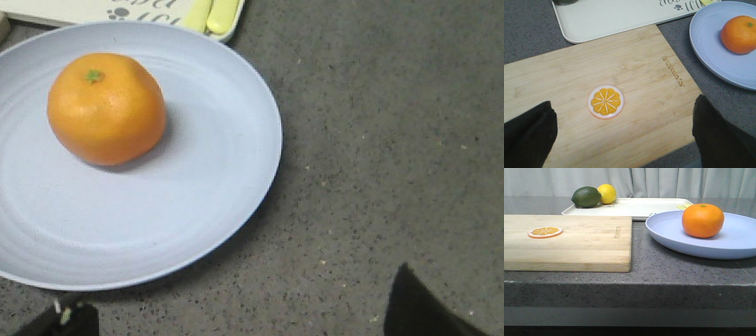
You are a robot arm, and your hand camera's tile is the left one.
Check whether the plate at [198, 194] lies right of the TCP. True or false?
false

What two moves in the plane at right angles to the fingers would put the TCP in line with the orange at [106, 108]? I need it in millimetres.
78 mm left, then 32 mm up

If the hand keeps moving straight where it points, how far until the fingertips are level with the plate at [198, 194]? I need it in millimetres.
~175 mm

